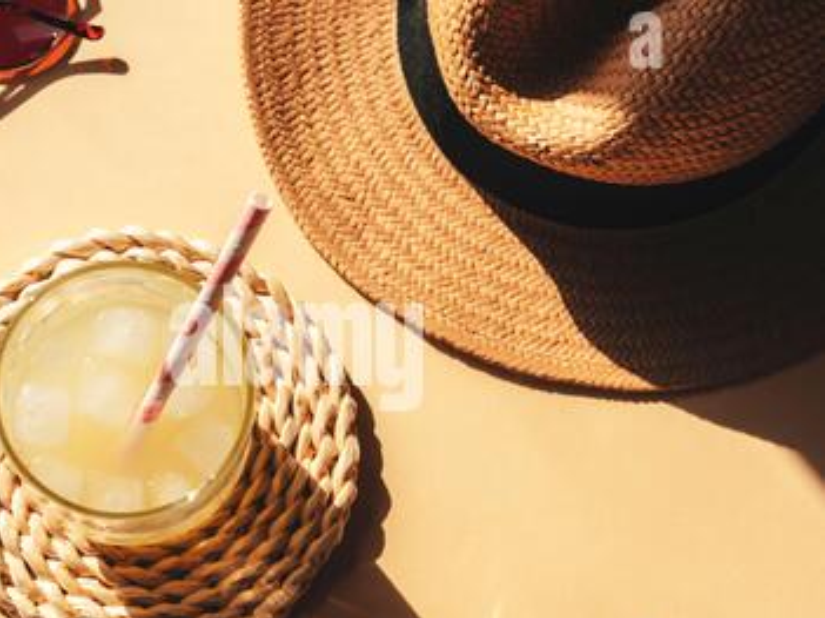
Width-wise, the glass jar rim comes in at 3 in.
